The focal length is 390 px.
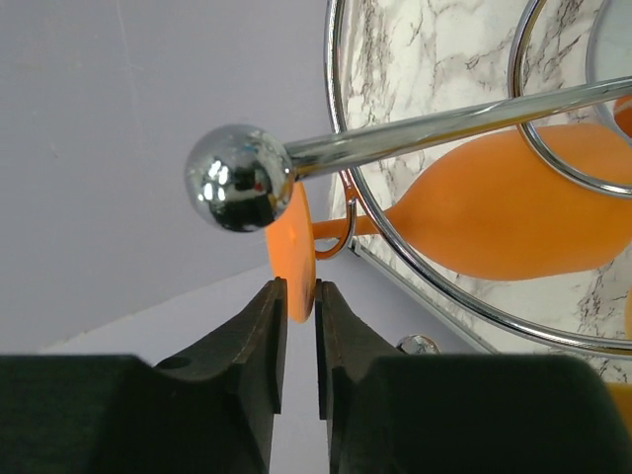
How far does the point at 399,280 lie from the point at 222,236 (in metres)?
0.238

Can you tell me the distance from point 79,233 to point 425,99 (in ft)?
1.214

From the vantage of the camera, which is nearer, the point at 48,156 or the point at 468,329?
the point at 48,156

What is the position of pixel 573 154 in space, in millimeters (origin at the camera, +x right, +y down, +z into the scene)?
(101, -35, 152)

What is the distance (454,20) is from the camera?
1.094 feet

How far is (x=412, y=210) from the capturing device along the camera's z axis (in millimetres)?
160

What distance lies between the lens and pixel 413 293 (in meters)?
0.498

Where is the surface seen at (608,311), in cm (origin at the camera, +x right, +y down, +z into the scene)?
(22.8, 5.5, 30.1)

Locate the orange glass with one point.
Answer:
(513, 212)

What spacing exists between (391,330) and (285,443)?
18.9cm

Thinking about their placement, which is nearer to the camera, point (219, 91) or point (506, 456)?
point (506, 456)

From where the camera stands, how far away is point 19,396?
32mm

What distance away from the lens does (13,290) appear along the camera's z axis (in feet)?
1.218

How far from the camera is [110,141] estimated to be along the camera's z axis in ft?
1.188

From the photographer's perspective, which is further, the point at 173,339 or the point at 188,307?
the point at 188,307

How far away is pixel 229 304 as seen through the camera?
19.52 inches

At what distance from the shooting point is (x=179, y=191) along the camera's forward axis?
0.431 m

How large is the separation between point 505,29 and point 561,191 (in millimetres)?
223
